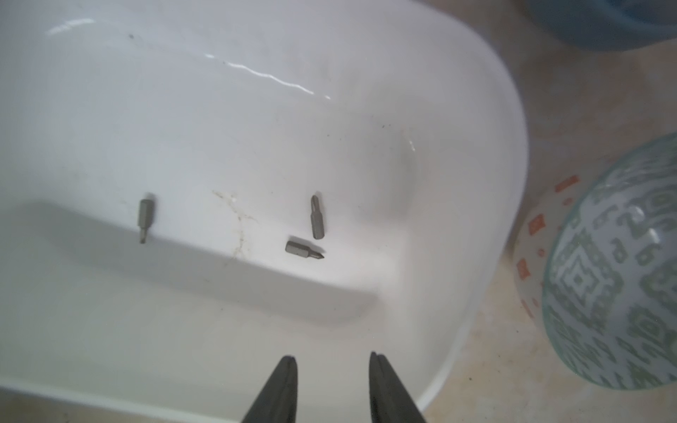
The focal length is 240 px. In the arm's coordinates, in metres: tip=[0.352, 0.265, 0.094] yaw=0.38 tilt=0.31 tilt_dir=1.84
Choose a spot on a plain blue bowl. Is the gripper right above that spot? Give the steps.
Plain blue bowl: at (591, 24)
Going straight down, the gripper lands at: (339, 284)
Error right in the picture ≈ 0.106 m
Error up in the picture ≈ 0.129 m
Picture right, in the arm's axes = (cos(yaw), sin(yaw)) = (cos(0.38), sin(0.38)) = (0.929, 0.371)
Picture up, in the arm's axes = (-sin(yaw), cos(yaw)) = (-0.371, 0.929)
Move = error right · picture right + error up · picture up = 0.106 · (0.929, 0.371) + 0.129 · (-0.371, 0.929) = (0.051, 0.159) m
New position = tip + move = (0.352, 0.265) + (0.051, 0.159) = (0.403, 0.424) m
Distance to move = √(0.051² + 0.159²) = 0.167 m
Lined up (within 0.02 m)? 0.167 ≥ 0.02, so no
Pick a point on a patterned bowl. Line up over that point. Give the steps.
Patterned bowl: at (610, 288)
Going straight down, the gripper lands at: (339, 284)
Error right in the picture ≈ 0.178 m
Error up in the picture ≈ 0.002 m
Picture right, in the arm's axes = (cos(yaw), sin(yaw)) = (cos(0.38), sin(0.38)) = (0.929, 0.371)
Picture up, in the arm's axes = (-sin(yaw), cos(yaw)) = (-0.371, 0.929)
Move = error right · picture right + error up · picture up = 0.178 · (0.929, 0.371) + 0.002 · (-0.371, 0.929) = (0.165, 0.068) m
New position = tip + move = (0.352, 0.265) + (0.165, 0.068) = (0.517, 0.333) m
Distance to move = √(0.165² + 0.068²) = 0.178 m
Lined up before moving (within 0.02 m)? 0.178 ≥ 0.02, so no
